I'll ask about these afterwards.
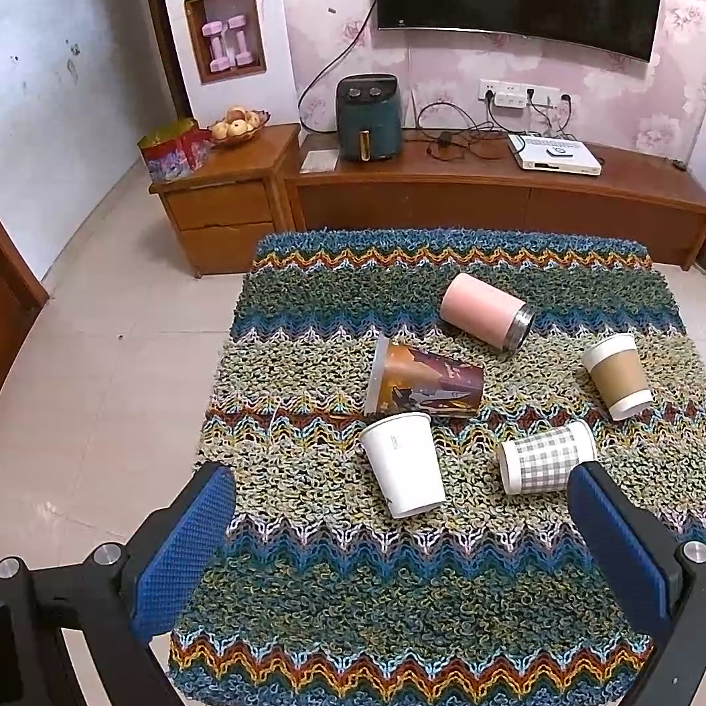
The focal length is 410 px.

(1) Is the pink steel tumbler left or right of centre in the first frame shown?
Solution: right
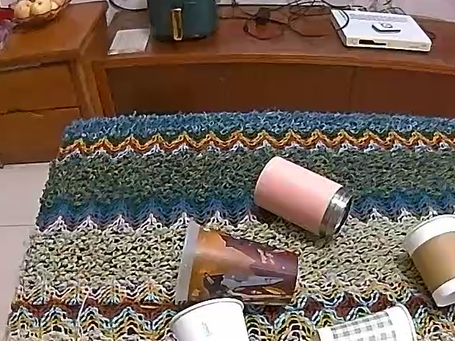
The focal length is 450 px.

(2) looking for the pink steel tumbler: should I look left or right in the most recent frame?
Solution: right
